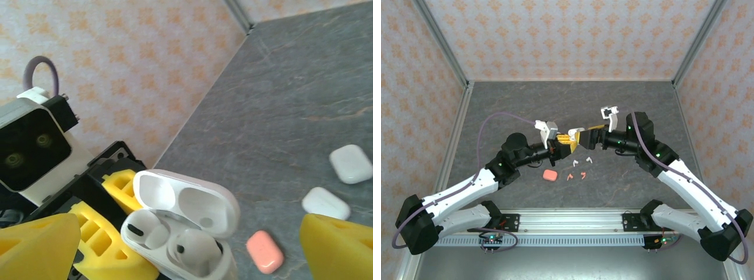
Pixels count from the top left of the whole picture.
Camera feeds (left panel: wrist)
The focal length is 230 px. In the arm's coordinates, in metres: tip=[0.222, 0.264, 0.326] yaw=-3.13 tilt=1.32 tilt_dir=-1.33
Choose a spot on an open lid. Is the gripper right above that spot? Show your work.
Open lid: at (186, 200)
Where the gripper would land: (201, 229)
Gap right in the image ≈ -0.002 m
Gap up in the image ≈ 0.011 m
Image right, in the arm's axes = (cos(yaw), sin(yaw)) = (cos(-3.13), sin(-3.13)) = (-1.000, -0.012)
Image up, in the arm's axes = (-sin(yaw), cos(yaw)) = (0.012, -1.000)
Move = gap right · image right + gap up · image up = -0.002 · (-1.000, -0.012) + 0.011 · (0.012, -1.000) = (0.002, -0.011) m
New position = tip + move = (0.222, 0.264) + (0.002, -0.011) = (0.224, 0.253) m
Distance to move = √(0.002² + (-0.011)²) = 0.011 m
Lined up (within 0.02 m)? 0.011 < 0.02, so yes
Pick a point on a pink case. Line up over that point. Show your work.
Pink case: at (264, 251)
Where the gripper would land: (201, 229)
Gap right in the image ≈ -0.099 m (as if seen from straight overhead; perspective puts the point's pixel right of the landing spot)
Gap up in the image ≈ 0.084 m (as if seen from straight overhead; perspective puts the point's pixel below the landing spot)
Image right, in the arm's axes = (cos(yaw), sin(yaw)) = (cos(-3.13), sin(-3.13)) = (-1.000, -0.012)
Image up, in the arm's axes = (-sin(yaw), cos(yaw)) = (0.012, -1.000)
Move = gap right · image right + gap up · image up = -0.099 · (-1.000, -0.012) + 0.084 · (0.012, -1.000) = (0.100, -0.083) m
New position = tip + move = (0.222, 0.264) + (0.100, -0.083) = (0.322, 0.181) m
Distance to move = √(0.100² + (-0.083)²) = 0.130 m
Lined up to begin with (within 0.02 m)? 0.130 ≥ 0.02, so no
